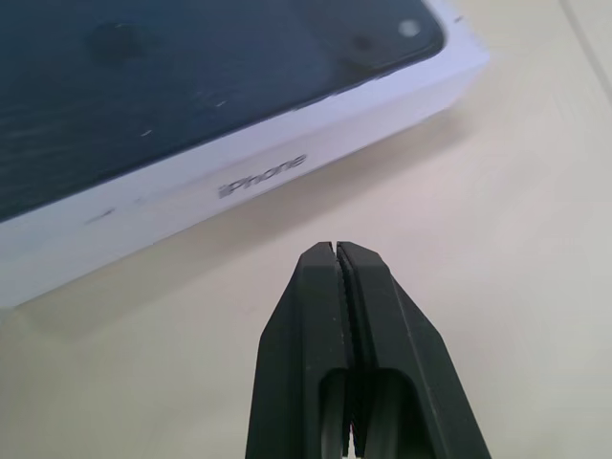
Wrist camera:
Question: how far away is the spot at (444,374) from the camera in this shot
Give it in mm. Roughly is fine. Answer in JSON.
Answer: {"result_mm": 61}

Question: Along the viewing direction, how far away is the spot at (395,316)? Give it in mm. Roughly is fine. Answer in JSON.
Answer: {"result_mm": 66}

Question: Check whether the distance from the camera to the spot at (275,325) exceeds 200 millimetres. Answer in JSON.
Answer: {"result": false}

Question: Depth reading at the spot at (308,302)? Give it in mm. Roughly is fine. Answer in JSON.
Answer: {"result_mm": 68}

Question: Can you tell how far the spot at (354,255) is from the camera? Give it in mm. Roughly is fine. Answer in JSON.
Answer: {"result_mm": 82}

Question: depth from camera for the spot at (318,302)
Give it in mm. Roughly is fine. Answer in JSON.
Answer: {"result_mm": 68}

